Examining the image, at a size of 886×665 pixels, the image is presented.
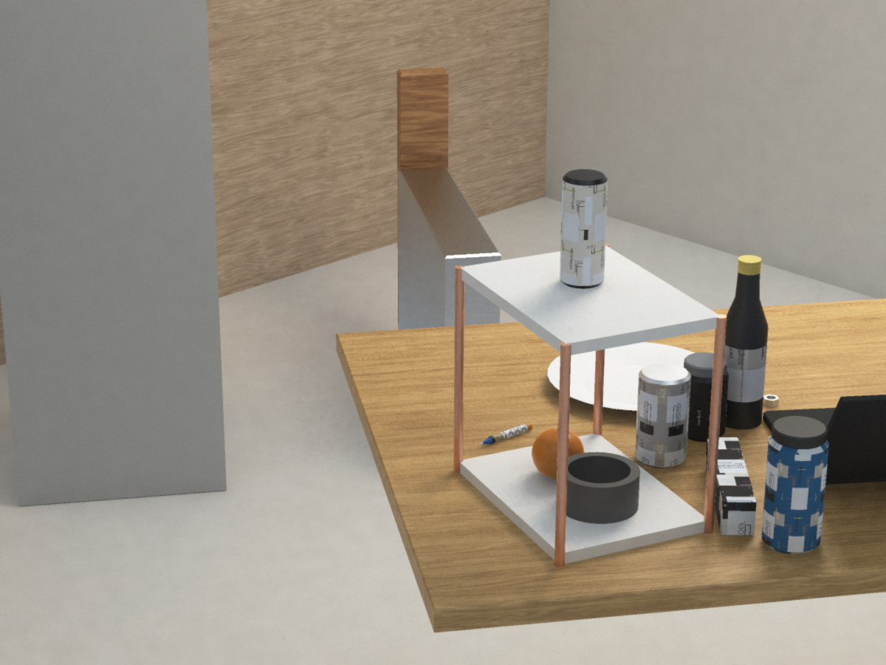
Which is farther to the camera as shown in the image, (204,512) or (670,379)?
(204,512)

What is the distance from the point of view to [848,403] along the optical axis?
2316 mm

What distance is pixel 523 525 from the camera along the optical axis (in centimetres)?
234.9

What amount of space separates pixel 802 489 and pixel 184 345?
2005 mm

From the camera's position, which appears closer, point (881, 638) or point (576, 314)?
point (576, 314)

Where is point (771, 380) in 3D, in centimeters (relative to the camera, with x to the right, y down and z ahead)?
(46.5, 6.7, 278.2)

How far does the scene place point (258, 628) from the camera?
364.2 centimetres

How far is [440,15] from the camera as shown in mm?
5527

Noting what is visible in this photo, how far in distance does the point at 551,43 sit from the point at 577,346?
379.4cm

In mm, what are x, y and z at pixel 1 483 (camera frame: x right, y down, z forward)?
(-941, 322, 4198)

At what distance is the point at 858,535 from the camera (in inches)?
92.42

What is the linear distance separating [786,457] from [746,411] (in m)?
0.364

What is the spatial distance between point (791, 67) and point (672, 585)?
3250 millimetres

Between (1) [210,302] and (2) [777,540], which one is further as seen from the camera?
(1) [210,302]

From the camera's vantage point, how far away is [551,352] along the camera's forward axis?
9.426 feet

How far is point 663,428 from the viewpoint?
2.489m

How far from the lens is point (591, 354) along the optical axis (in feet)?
9.290
